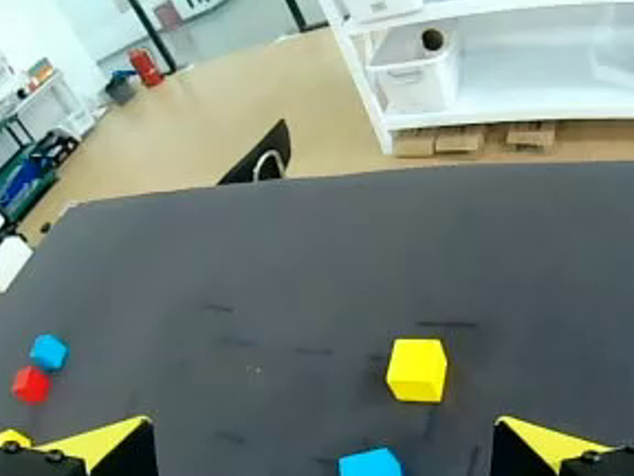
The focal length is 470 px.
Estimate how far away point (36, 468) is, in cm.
6.3
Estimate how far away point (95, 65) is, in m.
4.46
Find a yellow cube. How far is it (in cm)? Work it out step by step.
Pixel: (417, 375)
Endpoints: (388, 371), (445, 371)
Apparent size = 445 - 388 = 57 px
True size ≈ 3.6 cm
Distance from the camera = focal length · true size / apparent size = 470 · 3.6 / 57 = 29.7 cm
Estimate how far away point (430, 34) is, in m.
1.33
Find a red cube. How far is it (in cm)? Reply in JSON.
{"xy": [29, 386], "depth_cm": 43.0}
